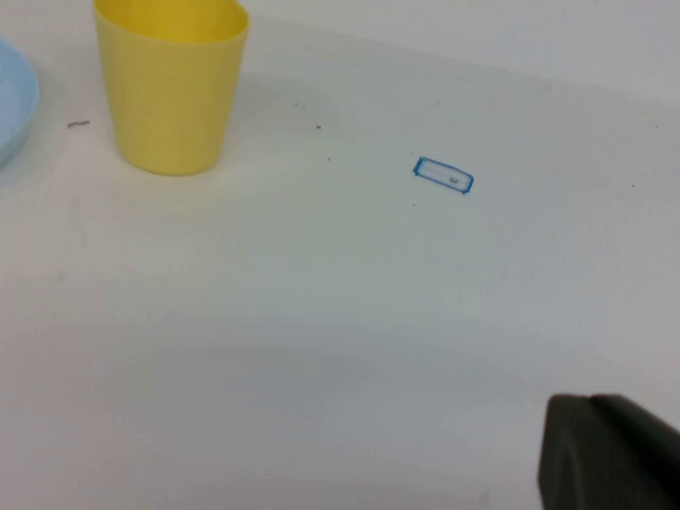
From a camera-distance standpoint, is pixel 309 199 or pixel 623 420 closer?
pixel 623 420

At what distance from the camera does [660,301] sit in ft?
1.16

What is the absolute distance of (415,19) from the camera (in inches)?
19.45

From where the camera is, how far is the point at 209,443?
0.24m

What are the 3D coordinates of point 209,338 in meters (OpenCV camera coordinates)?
(-0.051, 0.032, 0.269)

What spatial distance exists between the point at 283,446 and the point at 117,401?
6.4cm

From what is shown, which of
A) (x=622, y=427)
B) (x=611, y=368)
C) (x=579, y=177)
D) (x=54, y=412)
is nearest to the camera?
(x=622, y=427)

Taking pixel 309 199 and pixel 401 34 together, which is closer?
pixel 309 199

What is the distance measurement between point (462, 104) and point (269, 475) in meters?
0.31

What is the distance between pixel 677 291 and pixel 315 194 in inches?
8.27

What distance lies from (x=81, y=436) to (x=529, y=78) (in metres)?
0.42

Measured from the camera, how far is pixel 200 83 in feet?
0.98

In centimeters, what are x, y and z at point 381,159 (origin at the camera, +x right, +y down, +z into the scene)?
(3.0, -6.2, 38.7)

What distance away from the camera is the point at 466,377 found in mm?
286

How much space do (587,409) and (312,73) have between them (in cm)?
37.2

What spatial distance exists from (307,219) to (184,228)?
0.06 m

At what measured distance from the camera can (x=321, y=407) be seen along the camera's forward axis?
258 millimetres

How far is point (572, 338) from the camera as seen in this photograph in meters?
0.32

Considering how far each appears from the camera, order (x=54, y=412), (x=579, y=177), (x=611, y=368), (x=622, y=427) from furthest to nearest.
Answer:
(x=579, y=177)
(x=611, y=368)
(x=54, y=412)
(x=622, y=427)

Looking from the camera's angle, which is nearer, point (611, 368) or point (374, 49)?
point (611, 368)

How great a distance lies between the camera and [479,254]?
0.35 m

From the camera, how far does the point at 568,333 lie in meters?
0.32

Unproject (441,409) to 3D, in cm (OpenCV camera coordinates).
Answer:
(4.6, 6.2, 27.1)
